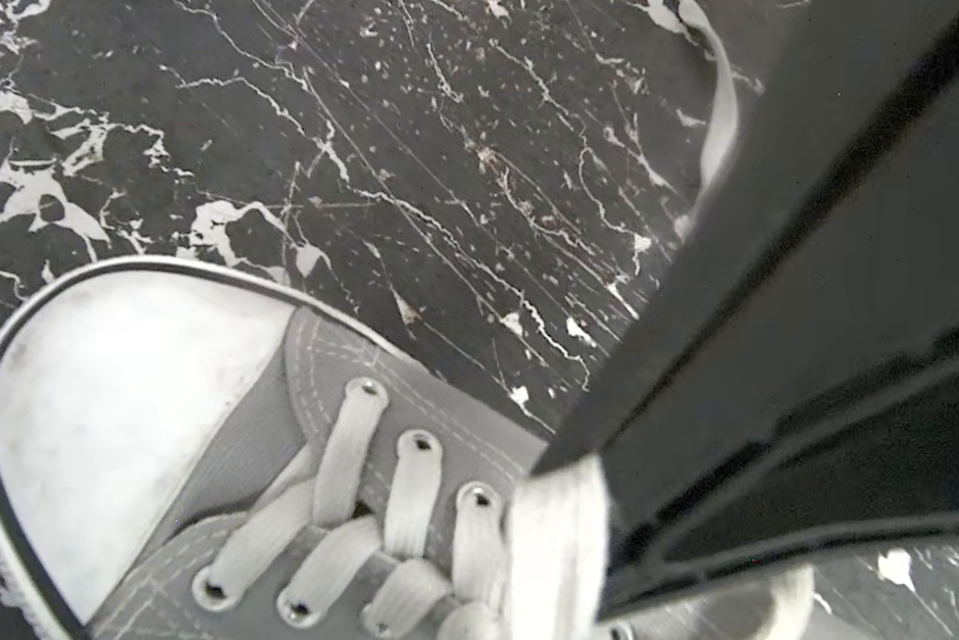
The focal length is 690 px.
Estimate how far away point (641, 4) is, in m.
0.277
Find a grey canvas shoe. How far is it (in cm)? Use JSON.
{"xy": [243, 493], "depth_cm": 13.3}
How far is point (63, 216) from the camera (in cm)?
19.5
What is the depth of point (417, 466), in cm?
13.4
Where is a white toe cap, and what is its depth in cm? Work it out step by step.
Location: (134, 360)
Endpoints: (11, 341), (192, 466)
Apparent size = √((192 - 11)² + (466 - 341)²) = 220 px
Real size ≈ 4.5 cm
Depth = focal length · real size / apparent size = 690 · 4.5 / 220 = 14.1 cm
